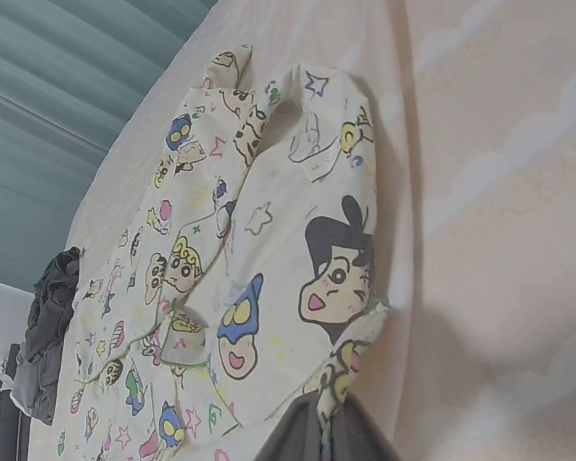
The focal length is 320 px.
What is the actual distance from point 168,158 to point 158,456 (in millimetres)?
324

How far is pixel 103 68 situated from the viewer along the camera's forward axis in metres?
1.378

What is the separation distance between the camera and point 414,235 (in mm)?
131

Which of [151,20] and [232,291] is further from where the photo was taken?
[151,20]

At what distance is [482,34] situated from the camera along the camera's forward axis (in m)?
0.125

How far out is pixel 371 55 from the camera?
16.5cm

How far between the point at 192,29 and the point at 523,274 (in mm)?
1686

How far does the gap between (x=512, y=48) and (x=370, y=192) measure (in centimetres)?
9.7

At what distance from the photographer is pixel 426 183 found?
133mm

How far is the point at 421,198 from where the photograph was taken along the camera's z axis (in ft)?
0.438

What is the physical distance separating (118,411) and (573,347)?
0.356 metres

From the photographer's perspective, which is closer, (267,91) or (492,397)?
(492,397)

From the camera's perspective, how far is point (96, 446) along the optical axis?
0.314 meters

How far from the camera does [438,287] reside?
0.117 meters

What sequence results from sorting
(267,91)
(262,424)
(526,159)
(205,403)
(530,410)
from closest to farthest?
(530,410), (526,159), (262,424), (205,403), (267,91)

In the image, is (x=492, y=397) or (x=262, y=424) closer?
(x=492, y=397)

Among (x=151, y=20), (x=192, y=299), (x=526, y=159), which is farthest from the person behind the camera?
(x=151, y=20)

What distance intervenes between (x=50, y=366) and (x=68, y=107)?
139.6cm

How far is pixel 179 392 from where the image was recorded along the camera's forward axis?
0.701 feet

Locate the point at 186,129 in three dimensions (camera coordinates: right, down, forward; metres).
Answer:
(-0.129, -0.126, 0.388)

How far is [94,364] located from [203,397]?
0.301m

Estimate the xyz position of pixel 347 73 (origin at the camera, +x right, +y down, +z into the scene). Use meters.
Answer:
(0.036, -0.097, 0.183)

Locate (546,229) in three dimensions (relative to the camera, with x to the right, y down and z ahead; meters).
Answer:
(0.090, 0.000, 0.091)
